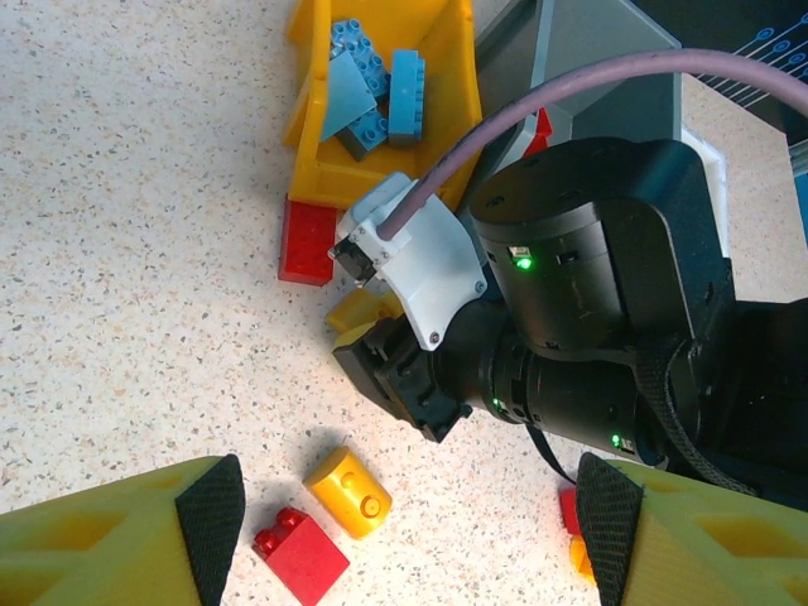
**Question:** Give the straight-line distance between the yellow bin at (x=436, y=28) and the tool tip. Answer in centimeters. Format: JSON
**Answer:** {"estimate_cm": 37.9}

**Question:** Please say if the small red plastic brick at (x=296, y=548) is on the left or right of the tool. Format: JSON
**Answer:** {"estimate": "left"}

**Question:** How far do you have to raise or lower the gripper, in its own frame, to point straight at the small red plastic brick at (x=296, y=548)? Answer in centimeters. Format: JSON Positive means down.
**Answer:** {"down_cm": 16.4}

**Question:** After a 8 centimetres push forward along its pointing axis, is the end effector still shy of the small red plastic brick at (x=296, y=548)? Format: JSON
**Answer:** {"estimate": true}

